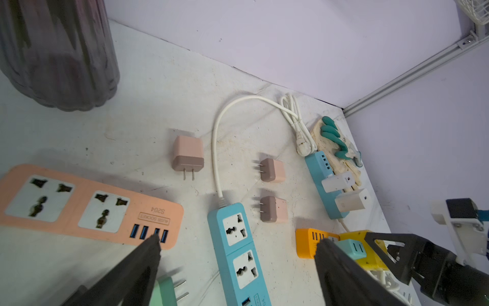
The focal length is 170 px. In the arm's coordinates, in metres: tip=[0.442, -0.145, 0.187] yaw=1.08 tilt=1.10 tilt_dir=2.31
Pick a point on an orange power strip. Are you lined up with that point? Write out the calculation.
Orange power strip: pixel (50, 201)
Where the gripper would land if it went straight down: (168, 253)
Error right in the image ≈ -0.120 m
Error up in the image ≈ 0.038 m
Image right, in the arm's axes = (cos(yaw), sin(yaw)) = (cos(1.08), sin(1.08)) = (0.471, 0.882)
Image up, in the arm's axes = (-sin(yaw), cos(yaw)) = (-0.882, 0.471)
Move = error right × image right + error up × image up = -0.120 × (0.471, 0.882) + 0.038 × (-0.882, 0.471) = (-0.090, -0.088) m
Goal = tip + move = (0.442, -0.145) + (-0.090, -0.088) = (0.352, -0.233) m
Distance to move = √((-0.090)² + (-0.088)²) = 0.126 m
Lined up (within 0.02 m)? 0.126 ≥ 0.02, so no
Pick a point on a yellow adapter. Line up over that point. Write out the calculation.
Yellow adapter: pixel (308, 237)
Where the gripper would land if it went straight down: (168, 253)
Error right in the image ≈ 0.240 m
Error up in the image ≈ 0.024 m
Image right, in the arm's axes = (cos(yaw), sin(yaw)) = (cos(1.08), sin(1.08)) = (0.471, 0.882)
Image up, in the arm's axes = (-sin(yaw), cos(yaw)) = (-0.882, 0.471)
Move = error right × image right + error up × image up = 0.240 × (0.471, 0.882) + 0.024 × (-0.882, 0.471) = (0.092, 0.223) m
Goal = tip + move = (0.442, -0.145) + (0.092, 0.223) = (0.534, 0.078) m
Distance to move = √(0.092² + 0.223²) = 0.241 m
Lined up already (within 0.02 m)? 0.241 ≥ 0.02, so no
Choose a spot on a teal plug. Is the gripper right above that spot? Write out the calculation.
Teal plug: pixel (352, 246)
Where the gripper would land if it went straight down: (168, 253)
Error right in the image ≈ 0.300 m
Error up in the image ≈ 0.008 m
Image right, in the arm's axes = (cos(yaw), sin(yaw)) = (cos(1.08), sin(1.08)) = (0.471, 0.882)
Image up, in the arm's axes = (-sin(yaw), cos(yaw)) = (-0.882, 0.471)
Move = error right × image right + error up × image up = 0.300 × (0.471, 0.882) + 0.008 × (-0.882, 0.471) = (0.134, 0.268) m
Goal = tip + move = (0.442, -0.145) + (0.134, 0.268) = (0.576, 0.123) m
Distance to move = √(0.134² + 0.268²) = 0.300 m
Lined up (within 0.02 m)? 0.300 ≥ 0.02, so no
